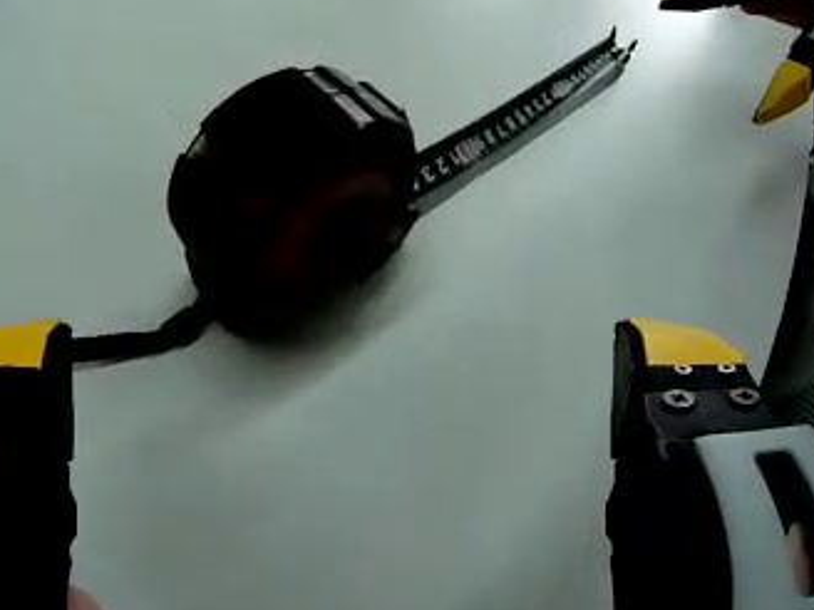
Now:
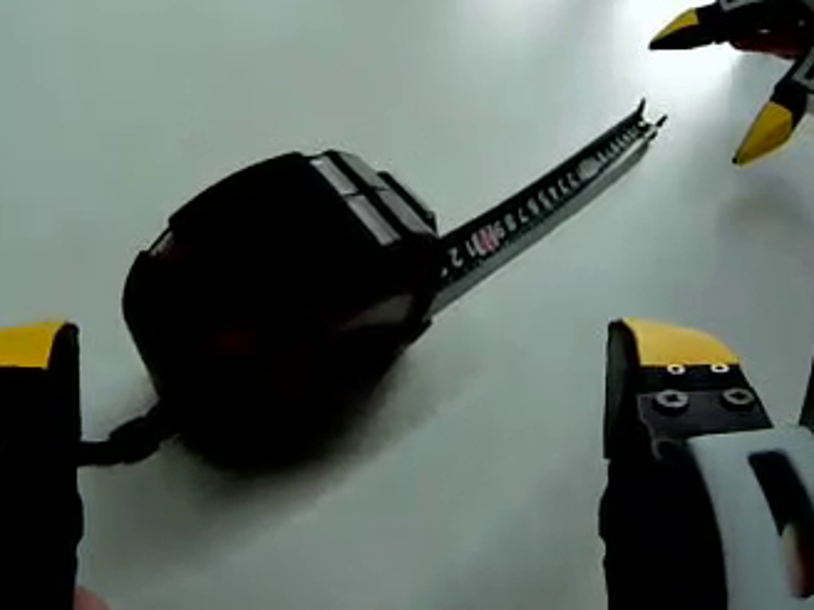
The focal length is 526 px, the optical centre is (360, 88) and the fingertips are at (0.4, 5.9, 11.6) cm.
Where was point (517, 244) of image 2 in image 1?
[496, 155]
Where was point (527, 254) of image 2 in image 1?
[506, 163]
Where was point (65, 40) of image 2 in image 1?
[88, 23]
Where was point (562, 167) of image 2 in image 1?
[536, 87]
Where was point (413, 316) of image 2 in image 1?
[396, 198]
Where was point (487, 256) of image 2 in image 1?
[470, 165]
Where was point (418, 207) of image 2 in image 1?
[390, 104]
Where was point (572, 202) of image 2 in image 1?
[546, 117]
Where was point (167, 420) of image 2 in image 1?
[207, 311]
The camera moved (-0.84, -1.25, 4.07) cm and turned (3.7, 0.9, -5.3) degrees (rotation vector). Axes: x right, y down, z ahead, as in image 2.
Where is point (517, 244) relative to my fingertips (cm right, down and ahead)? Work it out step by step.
In image 1: (496, 155)
Lens distortion: too large to triangulate
Depth ≈ 23.3 cm
Right of the camera ≈ 7.4 cm
Down from the camera ≈ 7.4 cm
Offset = (right, down, depth) - fingertips = (7.4, 7.4, 23.3) - (0.4, 5.9, 11.6) = (7.0, 1.5, 11.7) cm
Between the fingers? no
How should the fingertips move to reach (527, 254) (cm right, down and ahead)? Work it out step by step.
In image 1: (506, 163)
Lens distortion: too large to triangulate
Depth ≈ 23.8 cm
Right of the camera ≈ 8.1 cm
Down from the camera ≈ 8.1 cm
Offset = (right, down, depth) - fingertips = (8.1, 8.1, 23.8) - (0.4, 5.9, 11.6) = (7.7, 2.2, 12.2) cm
Between the fingers? no
